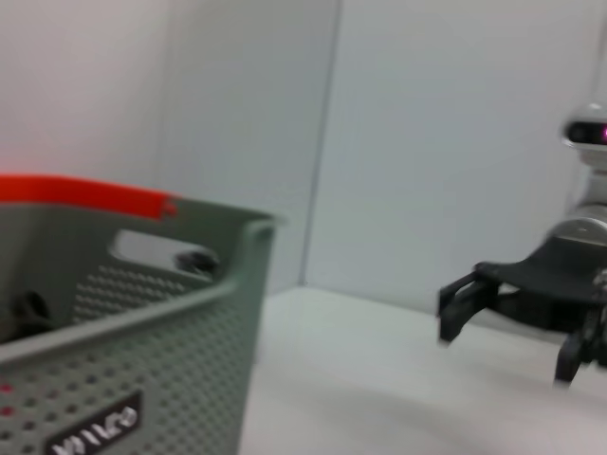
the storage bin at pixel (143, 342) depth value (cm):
28.6
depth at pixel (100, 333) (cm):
24.9
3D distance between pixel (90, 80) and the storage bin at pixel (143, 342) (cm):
34.6
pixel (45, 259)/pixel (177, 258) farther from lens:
pixel (177, 258)
